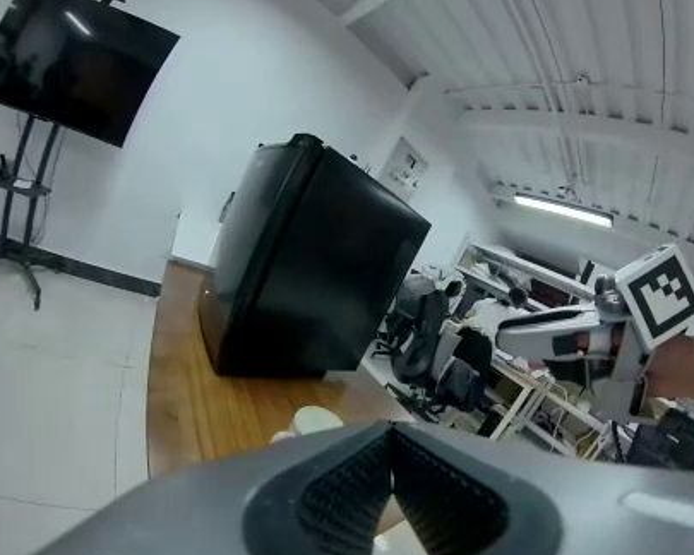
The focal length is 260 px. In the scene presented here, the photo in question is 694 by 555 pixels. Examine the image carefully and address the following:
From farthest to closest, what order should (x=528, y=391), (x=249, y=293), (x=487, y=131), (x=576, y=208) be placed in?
(x=487, y=131)
(x=576, y=208)
(x=528, y=391)
(x=249, y=293)

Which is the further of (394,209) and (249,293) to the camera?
(394,209)

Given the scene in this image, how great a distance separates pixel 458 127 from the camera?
2527 millimetres

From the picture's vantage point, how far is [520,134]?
2.159 meters

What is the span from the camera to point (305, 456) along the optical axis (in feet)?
0.246

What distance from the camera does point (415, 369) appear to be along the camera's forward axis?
1630 mm

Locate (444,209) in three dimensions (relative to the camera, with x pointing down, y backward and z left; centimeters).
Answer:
(-83.4, -293.9, -115.4)

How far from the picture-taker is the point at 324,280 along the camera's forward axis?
53.1 centimetres

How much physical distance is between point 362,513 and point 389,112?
2.713 metres

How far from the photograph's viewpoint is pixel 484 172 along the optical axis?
315.4cm

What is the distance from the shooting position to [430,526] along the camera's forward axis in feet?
0.230

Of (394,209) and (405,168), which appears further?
(405,168)

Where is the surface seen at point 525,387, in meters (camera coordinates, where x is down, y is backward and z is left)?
(0.873, -1.643, -1.396)

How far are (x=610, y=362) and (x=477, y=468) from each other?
228mm

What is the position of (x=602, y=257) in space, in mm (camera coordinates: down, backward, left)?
(-338, -2463, -3332)

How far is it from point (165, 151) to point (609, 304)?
2204 mm

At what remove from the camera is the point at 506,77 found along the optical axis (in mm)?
1648

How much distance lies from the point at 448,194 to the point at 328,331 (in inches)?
111.82

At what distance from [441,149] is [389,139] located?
0.702m

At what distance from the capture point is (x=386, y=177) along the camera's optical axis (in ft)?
7.527

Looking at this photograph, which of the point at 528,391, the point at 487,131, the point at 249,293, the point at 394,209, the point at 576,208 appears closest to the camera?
the point at 249,293

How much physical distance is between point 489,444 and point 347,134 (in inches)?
94.65

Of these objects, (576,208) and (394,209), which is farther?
(576,208)
